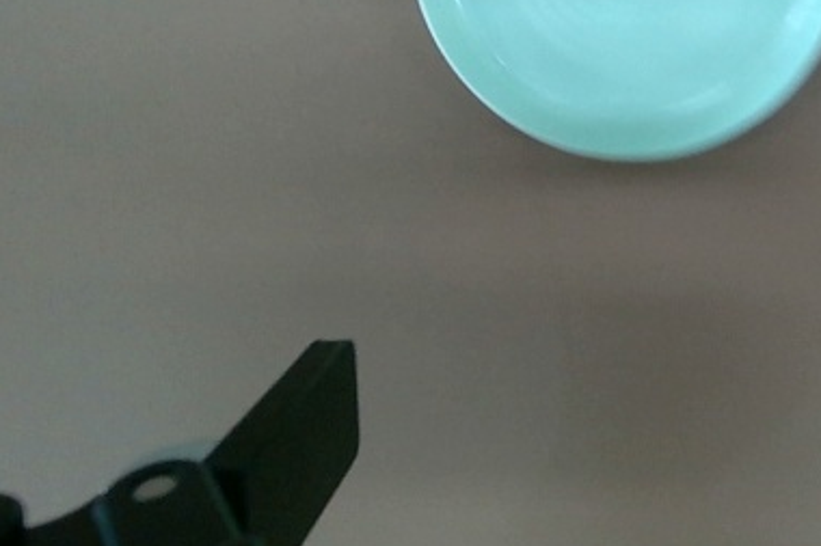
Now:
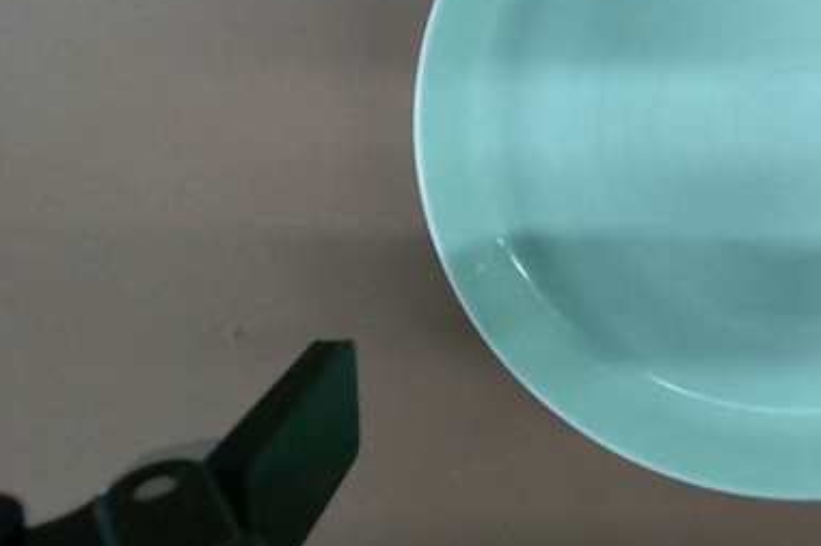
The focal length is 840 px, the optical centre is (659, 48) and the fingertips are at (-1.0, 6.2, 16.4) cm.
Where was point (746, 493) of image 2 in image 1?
[634, 154]
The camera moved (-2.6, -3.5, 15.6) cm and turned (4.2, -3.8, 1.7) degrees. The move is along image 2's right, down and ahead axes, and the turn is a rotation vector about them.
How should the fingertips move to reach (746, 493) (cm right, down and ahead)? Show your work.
In image 1: (634, 154)
Lens distortion: small
Corrected for the turn = (634, 154) rotated by (-4.2, 3.8, -1.7) degrees = (694, 217)
Parallax in y = 217 - 493 = -276 px
Pixels from centre = 217 - 48 = 169 px
Depth = (focal length * move down - pixels from centre * move ahead) / parallax = (840 * (-3.5) - 169 * 15.6) / (-276) = (-2940 - 2636.4) / (-276) = -5576.4 / (-276) = 20.2 cm
Right of the camera = (x - centre x) * depth / focal length = (746 - 659) * 20.2 / 840 = 2.1 cm
Down from the camera = (y - centre y) * depth / focal length = (493 - 48) * 20.2 / 840 = 10.7 cm
From the fingertips = (right, down, depth) - fingertips = (2.1, 10.7, 20.2) - (-1.0, 6.2, 16.4) = (3.1, 4.5, 3.8) cm
Between the fingers? no
